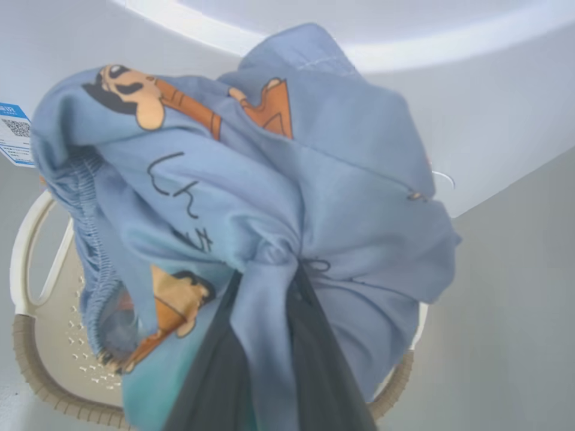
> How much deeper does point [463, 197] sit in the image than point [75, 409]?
About 20.7 cm
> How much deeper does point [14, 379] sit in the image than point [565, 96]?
About 4.2 cm
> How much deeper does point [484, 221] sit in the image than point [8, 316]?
About 13.5 cm
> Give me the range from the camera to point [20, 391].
About 25.8 cm
